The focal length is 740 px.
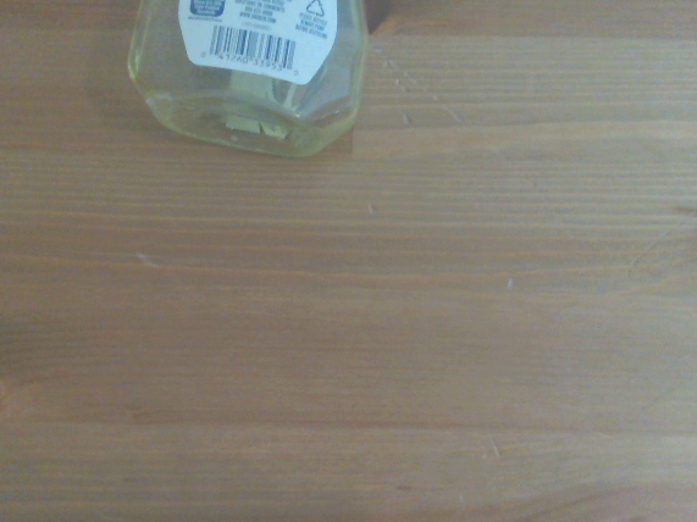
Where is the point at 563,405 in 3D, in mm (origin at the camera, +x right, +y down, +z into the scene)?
(68, 46, 236)

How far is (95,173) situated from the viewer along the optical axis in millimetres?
250

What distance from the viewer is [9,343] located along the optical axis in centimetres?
23.8

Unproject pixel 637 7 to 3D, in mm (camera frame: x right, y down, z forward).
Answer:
(102, -89, 266)

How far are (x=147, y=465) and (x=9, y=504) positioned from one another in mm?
43

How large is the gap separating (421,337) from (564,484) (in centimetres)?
6.3

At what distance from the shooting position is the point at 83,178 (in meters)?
0.25

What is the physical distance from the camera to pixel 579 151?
0.25m

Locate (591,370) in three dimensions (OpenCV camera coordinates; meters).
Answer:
(0.078, 0.035, 0.239)

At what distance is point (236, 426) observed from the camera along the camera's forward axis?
233mm

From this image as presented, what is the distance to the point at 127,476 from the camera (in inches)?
9.03

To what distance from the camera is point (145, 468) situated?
23.0cm

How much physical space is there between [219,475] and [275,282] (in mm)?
64

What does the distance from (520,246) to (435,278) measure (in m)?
0.03

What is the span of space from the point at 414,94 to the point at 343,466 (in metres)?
0.13

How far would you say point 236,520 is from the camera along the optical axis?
227 mm

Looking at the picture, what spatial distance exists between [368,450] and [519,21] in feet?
0.52

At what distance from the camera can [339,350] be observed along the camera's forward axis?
0.783 ft
